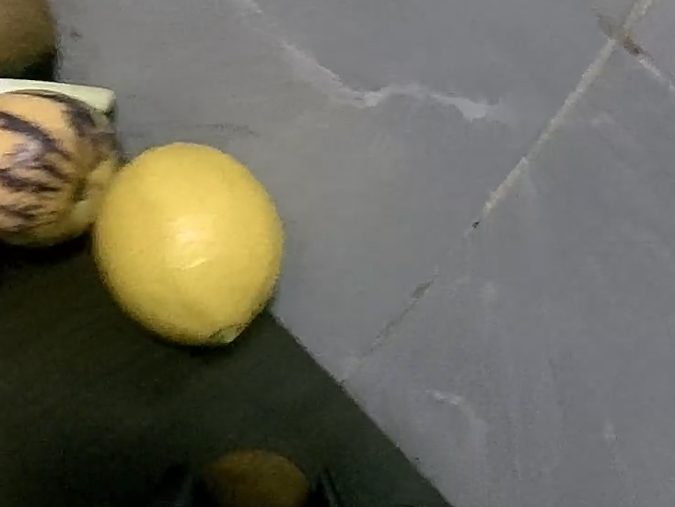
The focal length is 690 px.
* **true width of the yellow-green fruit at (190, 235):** 2 inches.
